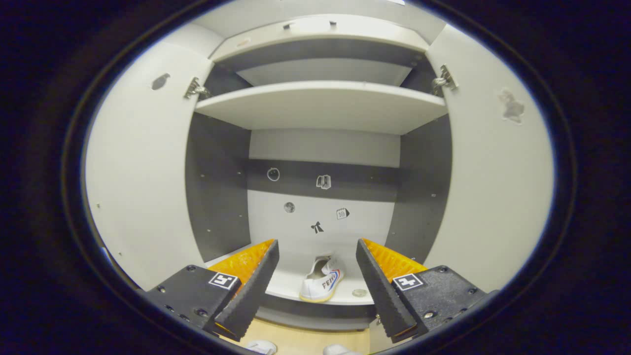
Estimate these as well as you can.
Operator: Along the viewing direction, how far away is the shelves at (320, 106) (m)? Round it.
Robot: 0.27 m
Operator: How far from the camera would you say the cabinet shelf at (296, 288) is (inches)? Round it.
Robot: 11 in
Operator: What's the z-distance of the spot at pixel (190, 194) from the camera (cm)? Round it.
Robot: 25 cm
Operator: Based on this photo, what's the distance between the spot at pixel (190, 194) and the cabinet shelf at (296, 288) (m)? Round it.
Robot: 0.33 m
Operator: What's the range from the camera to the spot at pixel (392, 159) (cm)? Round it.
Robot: 42 cm
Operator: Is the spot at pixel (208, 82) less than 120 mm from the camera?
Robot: Nope
